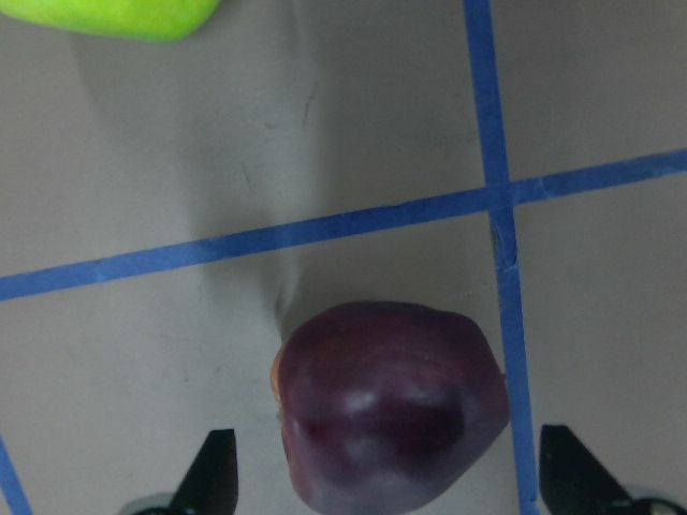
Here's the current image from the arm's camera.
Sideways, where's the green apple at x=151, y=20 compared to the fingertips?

6.7 centimetres left

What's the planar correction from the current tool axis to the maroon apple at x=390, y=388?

0.2 centimetres right; 1.6 centimetres up

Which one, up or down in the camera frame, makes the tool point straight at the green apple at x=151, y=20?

up

